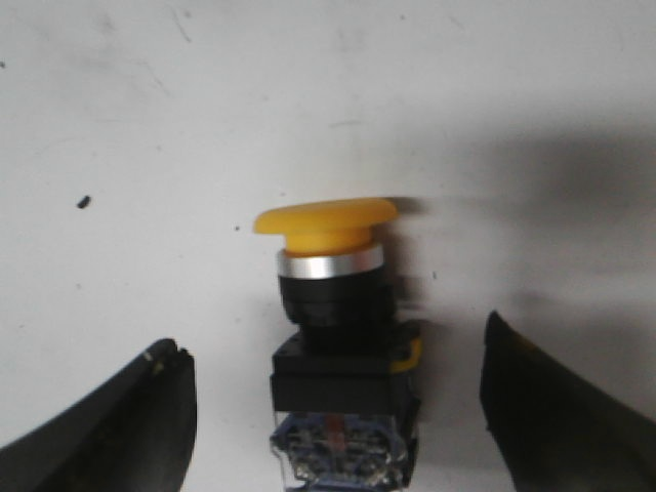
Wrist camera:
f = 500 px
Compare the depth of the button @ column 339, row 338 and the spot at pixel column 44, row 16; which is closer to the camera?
button @ column 339, row 338
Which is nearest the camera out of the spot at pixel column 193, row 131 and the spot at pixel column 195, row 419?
spot at pixel column 195, row 419
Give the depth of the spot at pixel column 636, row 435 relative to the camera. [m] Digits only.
0.07
